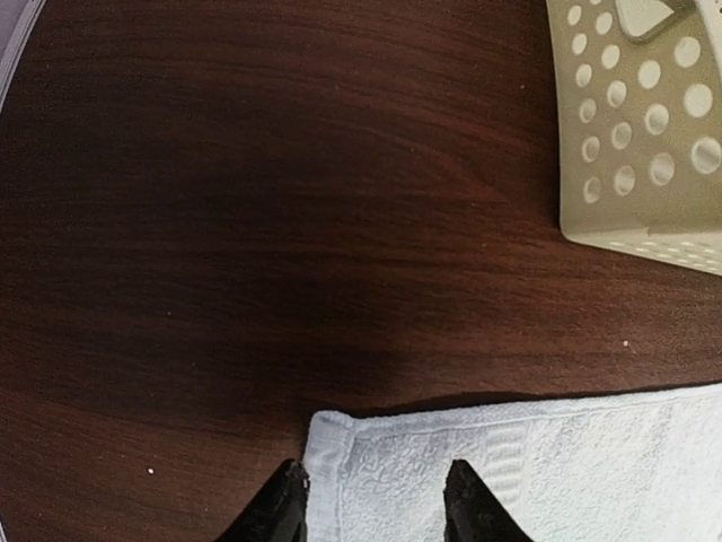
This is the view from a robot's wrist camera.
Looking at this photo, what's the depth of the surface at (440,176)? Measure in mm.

123 mm.

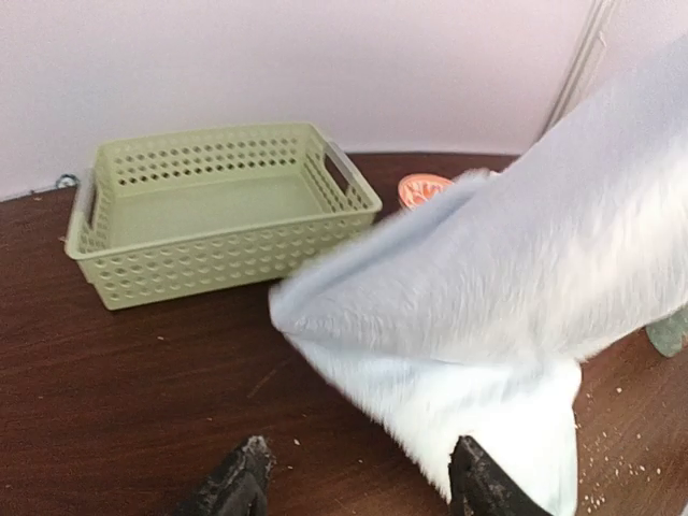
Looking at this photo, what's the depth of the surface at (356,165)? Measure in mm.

564 mm.

